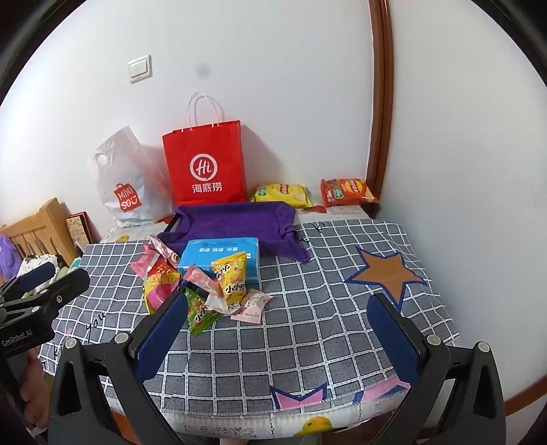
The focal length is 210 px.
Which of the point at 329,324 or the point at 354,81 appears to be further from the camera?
the point at 354,81

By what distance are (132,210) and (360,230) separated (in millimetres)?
700

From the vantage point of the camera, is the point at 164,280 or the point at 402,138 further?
the point at 402,138

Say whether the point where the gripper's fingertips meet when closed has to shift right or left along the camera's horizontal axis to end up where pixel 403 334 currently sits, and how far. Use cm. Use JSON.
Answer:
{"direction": "right", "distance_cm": 4.9}

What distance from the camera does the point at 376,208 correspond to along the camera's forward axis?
0.772m

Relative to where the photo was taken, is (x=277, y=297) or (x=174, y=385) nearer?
(x=174, y=385)

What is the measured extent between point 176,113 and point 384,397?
0.854 m

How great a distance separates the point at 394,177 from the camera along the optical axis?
62.1 cm

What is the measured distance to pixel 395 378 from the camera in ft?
0.729

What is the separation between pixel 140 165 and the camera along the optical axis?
509 mm

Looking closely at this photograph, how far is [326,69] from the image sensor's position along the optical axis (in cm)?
50.9

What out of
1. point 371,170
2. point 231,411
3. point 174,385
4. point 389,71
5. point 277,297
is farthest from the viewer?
point 371,170

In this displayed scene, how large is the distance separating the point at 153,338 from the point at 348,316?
0.325 metres

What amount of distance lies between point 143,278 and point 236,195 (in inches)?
14.23

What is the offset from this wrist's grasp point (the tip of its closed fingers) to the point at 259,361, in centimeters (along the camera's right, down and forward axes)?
(-2.9, 15.5, 14.3)

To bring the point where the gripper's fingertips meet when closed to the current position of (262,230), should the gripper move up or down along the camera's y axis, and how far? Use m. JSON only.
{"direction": "up", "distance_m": 0.042}

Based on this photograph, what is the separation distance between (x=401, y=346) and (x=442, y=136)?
535 millimetres

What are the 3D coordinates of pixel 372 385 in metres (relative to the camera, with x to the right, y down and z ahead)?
(0.136, 0.220, 0.221)

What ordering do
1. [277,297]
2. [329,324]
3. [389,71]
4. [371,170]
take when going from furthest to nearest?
1. [371,170]
2. [389,71]
3. [277,297]
4. [329,324]

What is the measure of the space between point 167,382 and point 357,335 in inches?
12.11

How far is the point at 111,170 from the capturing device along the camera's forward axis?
0.461 meters

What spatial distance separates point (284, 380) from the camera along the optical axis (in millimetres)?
247

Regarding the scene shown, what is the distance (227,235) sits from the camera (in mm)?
544

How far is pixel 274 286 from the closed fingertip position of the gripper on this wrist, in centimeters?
27.8

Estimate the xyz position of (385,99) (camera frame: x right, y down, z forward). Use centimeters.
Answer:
(35.8, -44.4, 53.3)

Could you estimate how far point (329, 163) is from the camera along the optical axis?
71.2 centimetres

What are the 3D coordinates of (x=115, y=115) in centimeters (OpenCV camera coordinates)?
(-57.7, -41.3, 48.7)
